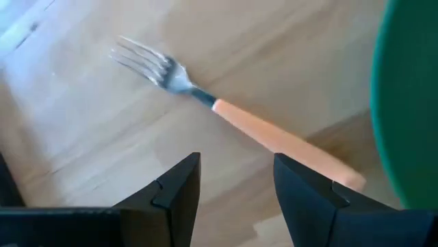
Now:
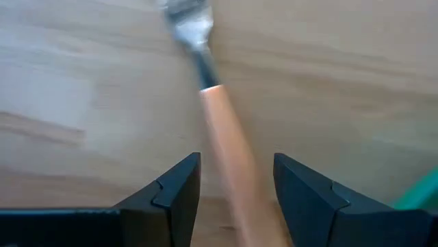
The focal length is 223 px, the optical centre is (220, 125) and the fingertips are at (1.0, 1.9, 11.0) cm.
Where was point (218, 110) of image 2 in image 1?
[230, 112]
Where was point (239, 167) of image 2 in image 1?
[274, 136]
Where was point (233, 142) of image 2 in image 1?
[255, 124]
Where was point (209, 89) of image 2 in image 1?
[215, 105]
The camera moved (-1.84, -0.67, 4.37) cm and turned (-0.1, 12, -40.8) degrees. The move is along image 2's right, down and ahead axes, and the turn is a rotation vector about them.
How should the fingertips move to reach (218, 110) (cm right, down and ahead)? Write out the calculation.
In image 1: (230, 112)
Lens distortion: small
Corrected for the turn = (230, 112) rotated by (0.1, -12, 40.8) degrees = (193, 105)
Shift in x = 193 - 218 = -25 px
Pixels from centre = 193 - 220 = -27 px
Depth = (focal length * move right - pixels from centre * move ahead) / shift = (223 * (-1.84) - (-27) * 4.37) / (-25) = (-410.32 - (-117.99)) / (-25) = -292.33 / (-25) = 11.7 cm
Right of the camera = (x - centre x) * depth / focal length = (218 - 220) * 11.7 / 223 = -0.1 cm
Down from the camera = (y - centre y) * depth / focal length = (110 - 125) * 11.7 / 223 = -0.8 cm
Offset = (right, down, depth) - fingertips = (-0.1, -0.8, 11.7) - (1.0, 1.9, 11.0) = (-1.1, -2.7, 0.7) cm
Would the fingertips close on that exact spot? no
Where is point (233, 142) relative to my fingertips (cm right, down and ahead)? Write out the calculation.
In image 1: (255, 124)
Lens distortion: small
Corrected for the turn = (255, 124) rotated by (0.1, -12, 40.8) degrees = (204, 131)
Shift in x = 204 - 233 = -29 px
Pixels from centre = 204 - 220 = -16 px
Depth = (focal length * move right - pixels from centre * move ahead) / shift = (223 * (-1.84) - (-16) * 4.37) / (-29) = (-410.32 - (-69.92)) / (-29) = -340.4 / (-29) = 11.7 cm
Right of the camera = (x - centre x) * depth / focal length = (233 - 220) * 11.7 / 223 = 0.7 cm
Down from the camera = (y - centre y) * depth / focal length = (142 - 125) * 11.7 / 223 = 0.9 cm
Offset = (right, down, depth) - fingertips = (0.7, 0.9, 11.7) - (1.0, 1.9, 11.0) = (-0.3, -1.0, 0.7) cm
Would the fingertips close on that exact spot? maybe
